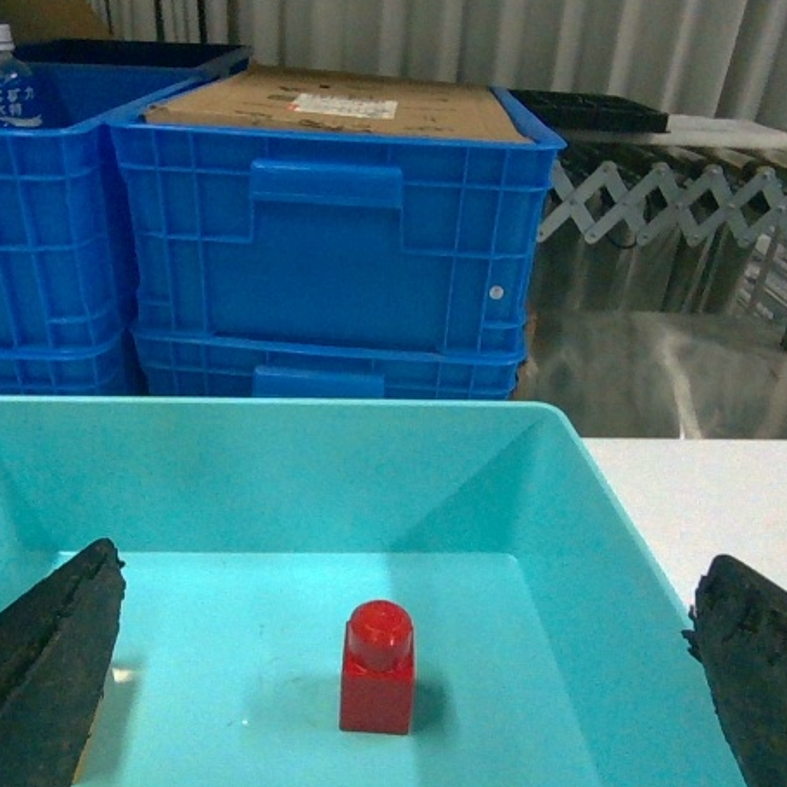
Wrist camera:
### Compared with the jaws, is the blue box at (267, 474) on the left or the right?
left

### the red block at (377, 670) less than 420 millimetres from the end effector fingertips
yes

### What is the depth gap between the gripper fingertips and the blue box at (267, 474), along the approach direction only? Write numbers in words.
two hundred thirty-five millimetres

